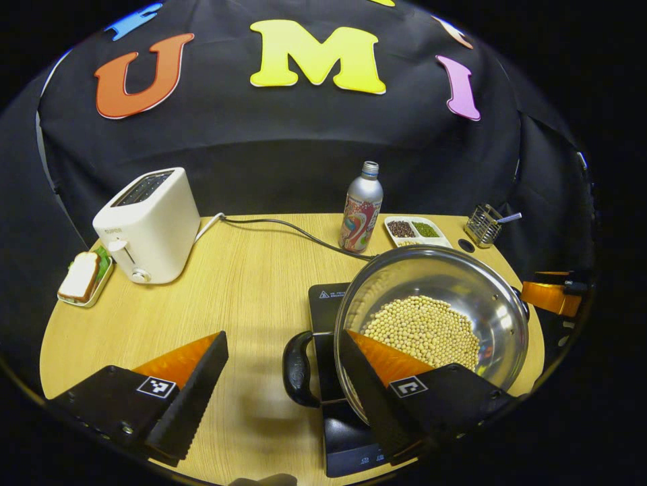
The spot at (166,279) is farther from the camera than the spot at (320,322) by 0.05 m.
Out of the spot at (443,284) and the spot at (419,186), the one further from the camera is the spot at (419,186).
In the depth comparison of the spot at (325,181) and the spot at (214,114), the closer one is the spot at (214,114).
